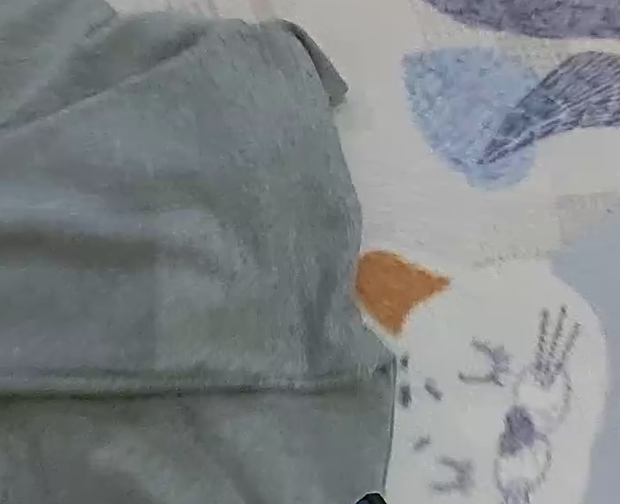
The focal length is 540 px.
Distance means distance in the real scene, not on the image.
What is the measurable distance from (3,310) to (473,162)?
0.28 metres

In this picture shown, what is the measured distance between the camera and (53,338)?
0.28 m

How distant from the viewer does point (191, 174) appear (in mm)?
286

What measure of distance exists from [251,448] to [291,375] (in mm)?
44

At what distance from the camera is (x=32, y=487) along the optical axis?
0.27m

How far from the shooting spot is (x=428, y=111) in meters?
0.30

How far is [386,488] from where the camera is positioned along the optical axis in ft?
0.90

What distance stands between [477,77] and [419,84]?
3.8 cm

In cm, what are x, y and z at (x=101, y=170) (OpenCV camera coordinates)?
(-11.5, -4.9, 29.0)

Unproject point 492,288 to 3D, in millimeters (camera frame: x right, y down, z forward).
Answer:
(101, 16, 287)

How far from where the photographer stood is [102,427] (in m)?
0.27

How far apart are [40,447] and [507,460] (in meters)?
0.27

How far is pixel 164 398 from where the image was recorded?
0.27 meters

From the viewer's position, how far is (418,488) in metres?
0.28

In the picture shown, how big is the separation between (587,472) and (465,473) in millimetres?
82

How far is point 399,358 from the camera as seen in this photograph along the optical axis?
0.28 m

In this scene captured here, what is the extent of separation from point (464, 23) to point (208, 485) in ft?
1.02

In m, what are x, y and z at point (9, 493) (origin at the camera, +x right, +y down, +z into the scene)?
(-0.176, 0.143, 0.264)
